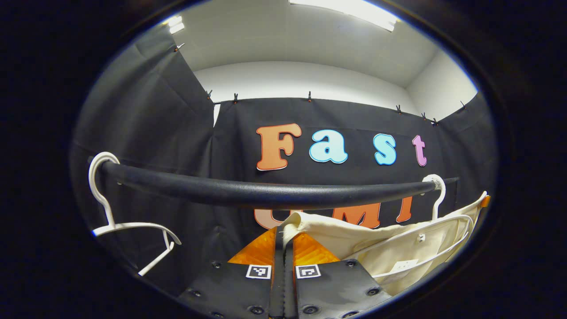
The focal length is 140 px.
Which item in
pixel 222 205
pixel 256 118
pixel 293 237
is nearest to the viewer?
pixel 222 205

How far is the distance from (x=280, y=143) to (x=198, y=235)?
0.580 meters

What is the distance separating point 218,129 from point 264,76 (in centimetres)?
95.7

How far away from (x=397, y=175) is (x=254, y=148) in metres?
0.720

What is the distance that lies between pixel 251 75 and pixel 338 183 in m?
1.407

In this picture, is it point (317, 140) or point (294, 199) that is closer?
point (294, 199)

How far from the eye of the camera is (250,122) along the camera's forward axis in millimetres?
676

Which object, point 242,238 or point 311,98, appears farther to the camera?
point 311,98

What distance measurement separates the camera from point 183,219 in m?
0.387

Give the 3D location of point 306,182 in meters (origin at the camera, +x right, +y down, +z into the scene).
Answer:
(0.096, 0.096, 0.559)

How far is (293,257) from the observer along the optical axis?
0.079 metres

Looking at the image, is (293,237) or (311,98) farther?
(311,98)

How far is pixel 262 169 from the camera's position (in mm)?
598

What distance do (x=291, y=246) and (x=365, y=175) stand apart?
0.575 meters

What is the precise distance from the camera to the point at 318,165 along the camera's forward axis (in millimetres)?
577

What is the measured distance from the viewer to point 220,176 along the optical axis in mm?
597

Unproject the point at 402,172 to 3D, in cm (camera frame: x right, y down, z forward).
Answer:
(62.0, 6.1, 53.6)

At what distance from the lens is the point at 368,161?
1.839ft

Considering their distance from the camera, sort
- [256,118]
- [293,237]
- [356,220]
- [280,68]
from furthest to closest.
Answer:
[280,68] > [256,118] > [356,220] > [293,237]

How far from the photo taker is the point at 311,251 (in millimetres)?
86

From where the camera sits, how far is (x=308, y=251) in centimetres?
8.7

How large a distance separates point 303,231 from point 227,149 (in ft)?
1.990

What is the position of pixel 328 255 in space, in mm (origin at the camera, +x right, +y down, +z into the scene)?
(34, 79, 78)
